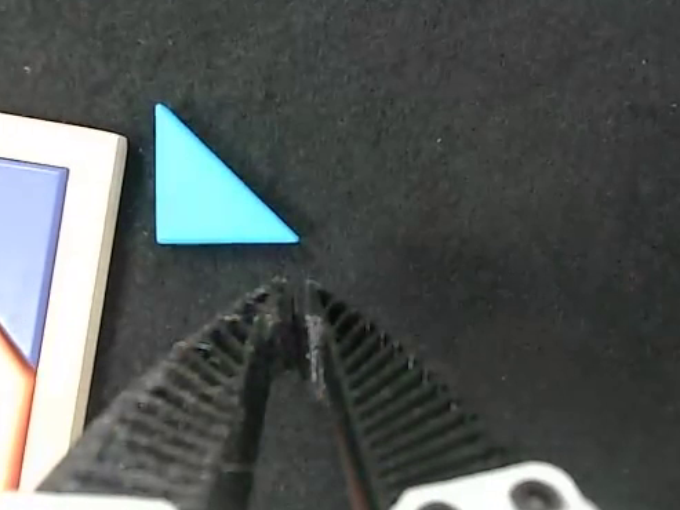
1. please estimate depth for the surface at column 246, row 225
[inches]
6.1
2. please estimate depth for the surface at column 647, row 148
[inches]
6.4
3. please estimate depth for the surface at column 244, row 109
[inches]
6.4
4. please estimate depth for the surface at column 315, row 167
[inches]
6.4
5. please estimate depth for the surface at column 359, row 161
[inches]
6.4
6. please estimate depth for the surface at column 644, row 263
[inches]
6.4
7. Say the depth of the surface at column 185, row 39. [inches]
6.3
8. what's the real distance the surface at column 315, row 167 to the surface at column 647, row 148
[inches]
3.5
